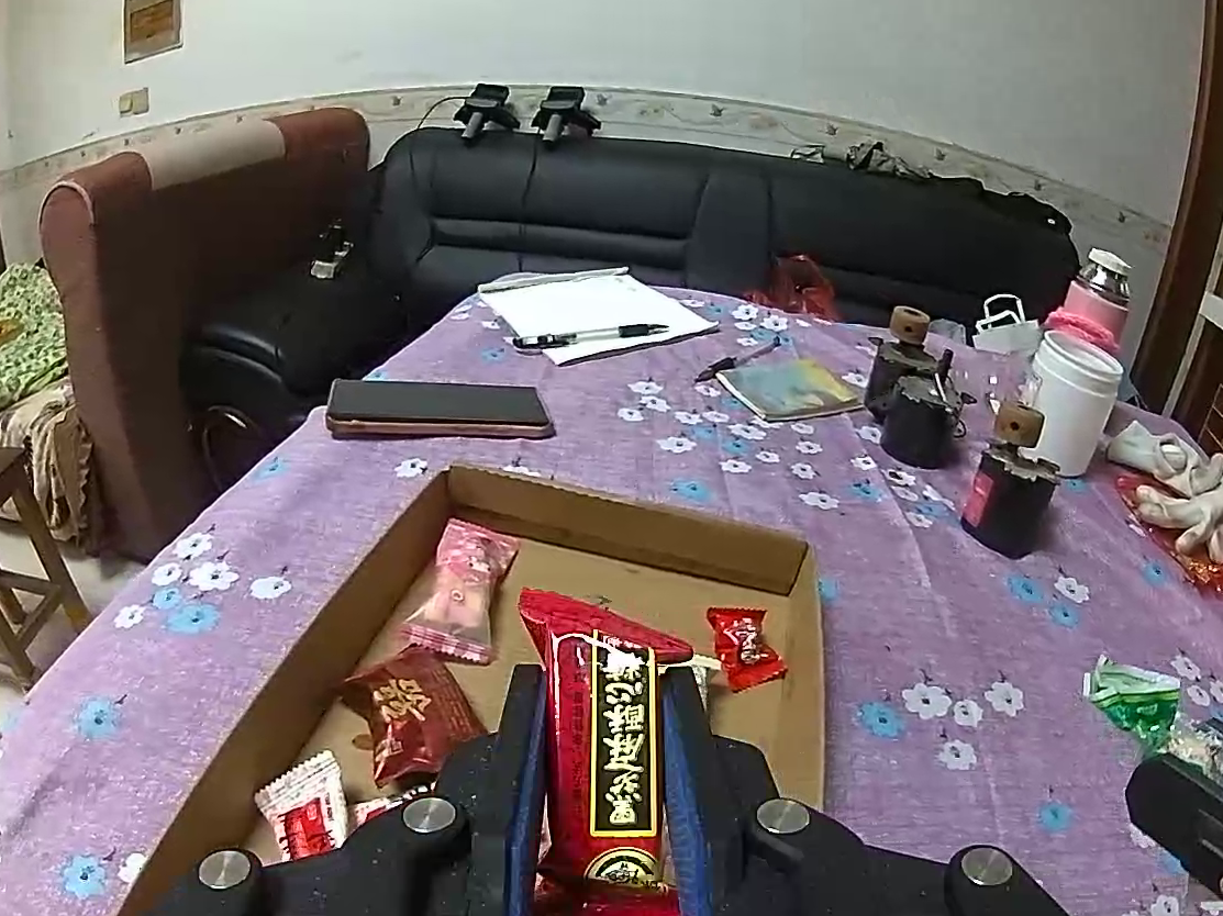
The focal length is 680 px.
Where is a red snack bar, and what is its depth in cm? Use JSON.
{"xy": [745, 650], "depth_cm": 30.4}
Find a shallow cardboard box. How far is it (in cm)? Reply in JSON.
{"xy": [690, 550], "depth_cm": 35.3}
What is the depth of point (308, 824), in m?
0.205
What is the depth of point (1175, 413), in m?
1.195
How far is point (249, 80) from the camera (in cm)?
159.2
